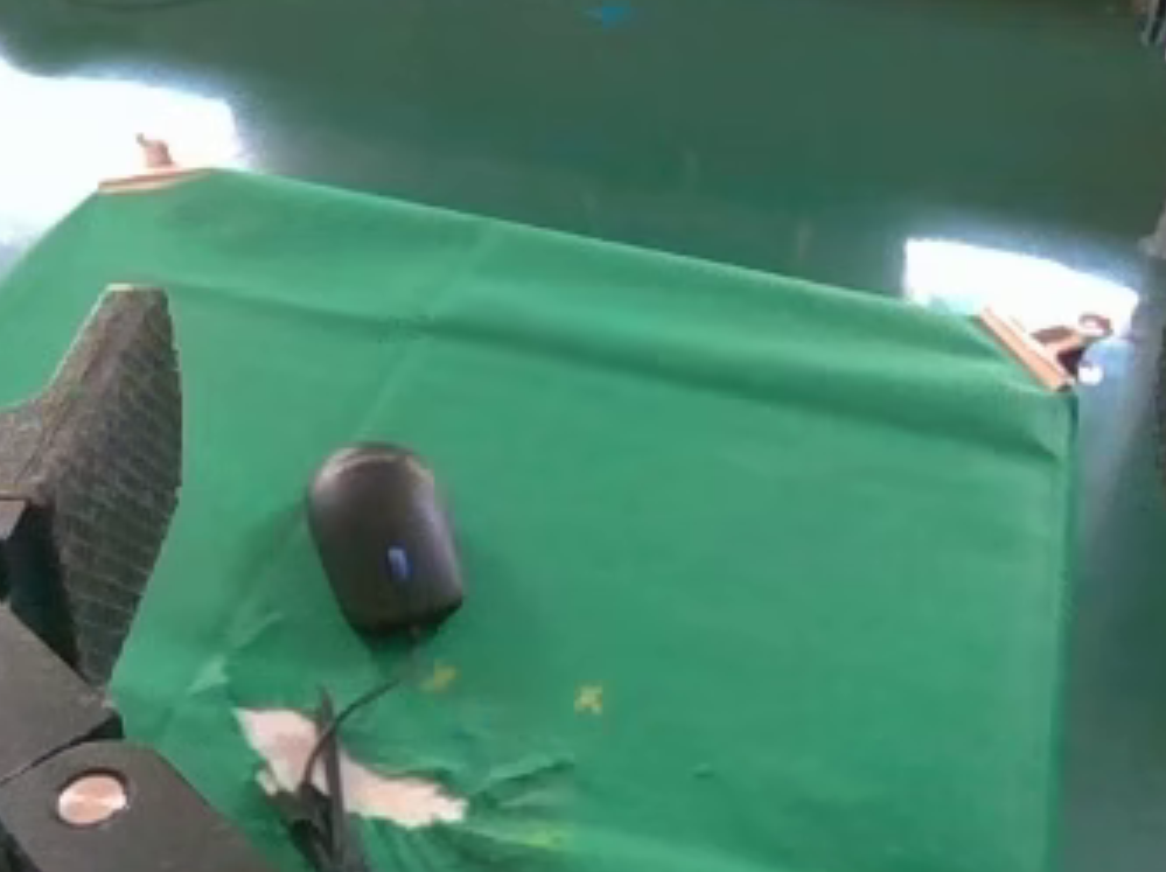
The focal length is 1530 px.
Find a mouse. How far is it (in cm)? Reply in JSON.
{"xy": [383, 541], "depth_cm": 65.0}
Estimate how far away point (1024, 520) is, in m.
0.733
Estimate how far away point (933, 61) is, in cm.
278.0
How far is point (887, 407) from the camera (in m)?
0.796
